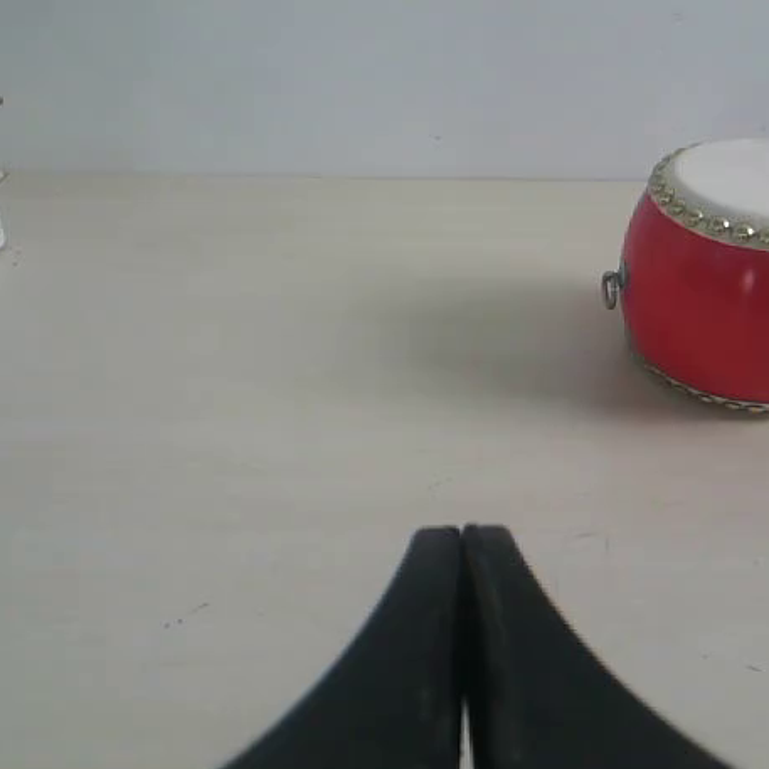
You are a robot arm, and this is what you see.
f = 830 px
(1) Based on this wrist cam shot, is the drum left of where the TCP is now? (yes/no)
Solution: no
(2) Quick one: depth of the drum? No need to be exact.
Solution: 0.37 metres
